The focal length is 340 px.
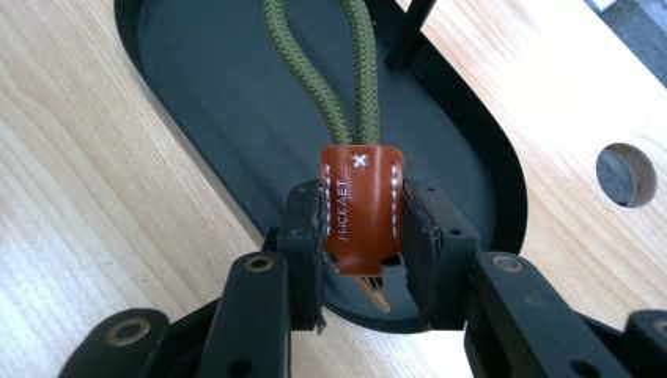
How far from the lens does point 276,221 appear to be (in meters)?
0.211

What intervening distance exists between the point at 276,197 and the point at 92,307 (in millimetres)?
119

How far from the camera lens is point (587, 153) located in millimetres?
247

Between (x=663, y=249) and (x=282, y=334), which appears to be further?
(x=663, y=249)

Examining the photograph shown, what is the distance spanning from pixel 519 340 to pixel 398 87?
20.9cm

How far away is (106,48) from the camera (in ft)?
0.718

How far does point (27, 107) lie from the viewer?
0.676ft

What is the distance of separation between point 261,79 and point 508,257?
19.7cm

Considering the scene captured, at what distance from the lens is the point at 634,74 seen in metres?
0.264

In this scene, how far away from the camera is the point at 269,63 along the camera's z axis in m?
0.231

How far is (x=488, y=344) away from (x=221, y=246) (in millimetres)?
169

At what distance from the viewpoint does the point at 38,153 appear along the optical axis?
202mm

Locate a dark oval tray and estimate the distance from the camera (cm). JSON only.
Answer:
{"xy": [205, 101], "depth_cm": 22.0}

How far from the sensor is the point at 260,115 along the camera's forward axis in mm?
223

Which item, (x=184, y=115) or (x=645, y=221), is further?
(x=645, y=221)

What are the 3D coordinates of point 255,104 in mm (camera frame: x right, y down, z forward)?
(-51, -55, 224)

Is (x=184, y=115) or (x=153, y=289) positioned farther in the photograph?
(x=184, y=115)

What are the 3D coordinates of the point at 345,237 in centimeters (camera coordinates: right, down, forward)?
(0.4, 1.4, 9.7)
